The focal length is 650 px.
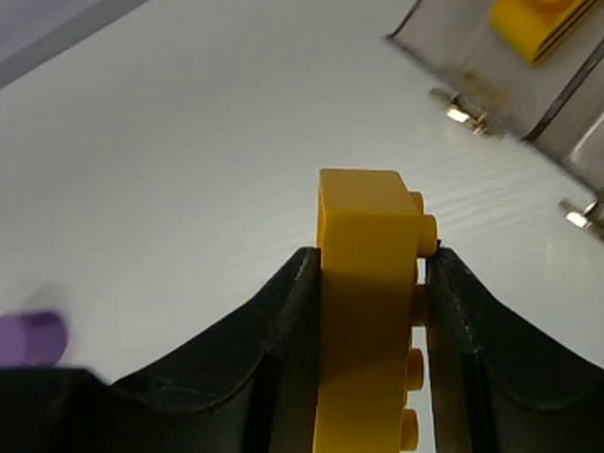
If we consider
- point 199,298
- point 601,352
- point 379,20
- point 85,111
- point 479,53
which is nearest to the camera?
point 601,352

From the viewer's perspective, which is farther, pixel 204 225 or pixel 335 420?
pixel 204 225

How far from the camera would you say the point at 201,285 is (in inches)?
16.24

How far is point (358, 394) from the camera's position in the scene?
138 millimetres

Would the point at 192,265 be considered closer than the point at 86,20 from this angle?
Yes

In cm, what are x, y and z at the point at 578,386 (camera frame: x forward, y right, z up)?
(7.0, 3.0, -1.8)

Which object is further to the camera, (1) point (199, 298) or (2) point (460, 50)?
(1) point (199, 298)

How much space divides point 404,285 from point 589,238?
0.20m

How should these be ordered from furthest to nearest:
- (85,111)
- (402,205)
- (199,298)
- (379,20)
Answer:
(85,111)
(199,298)
(379,20)
(402,205)

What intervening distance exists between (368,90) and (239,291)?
141 millimetres

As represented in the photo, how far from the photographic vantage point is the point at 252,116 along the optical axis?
396 millimetres

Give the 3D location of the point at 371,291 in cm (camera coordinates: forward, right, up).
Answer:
(13.1, 1.4, -1.3)

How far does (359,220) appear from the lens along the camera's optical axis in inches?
4.97

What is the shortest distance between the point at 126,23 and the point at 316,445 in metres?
0.39

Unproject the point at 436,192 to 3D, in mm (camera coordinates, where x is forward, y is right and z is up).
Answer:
(332, 69, 18)

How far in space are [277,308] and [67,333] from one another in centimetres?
40.4

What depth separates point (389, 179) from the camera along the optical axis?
15.1cm

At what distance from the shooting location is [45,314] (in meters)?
0.47

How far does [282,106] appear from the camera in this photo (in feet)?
1.26

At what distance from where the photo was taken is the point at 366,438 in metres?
0.14

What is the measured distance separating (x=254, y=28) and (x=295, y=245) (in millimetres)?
136

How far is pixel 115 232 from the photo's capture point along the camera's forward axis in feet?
1.49

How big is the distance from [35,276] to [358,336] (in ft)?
1.35
